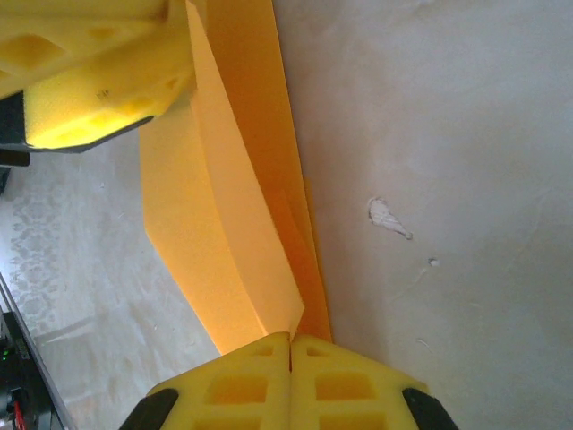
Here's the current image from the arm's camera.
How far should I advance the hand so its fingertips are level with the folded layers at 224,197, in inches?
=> Roughly 1.6 inches.
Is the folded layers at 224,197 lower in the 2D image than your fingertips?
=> No.
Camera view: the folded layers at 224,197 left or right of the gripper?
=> The answer is left.
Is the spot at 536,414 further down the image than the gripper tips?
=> Yes.
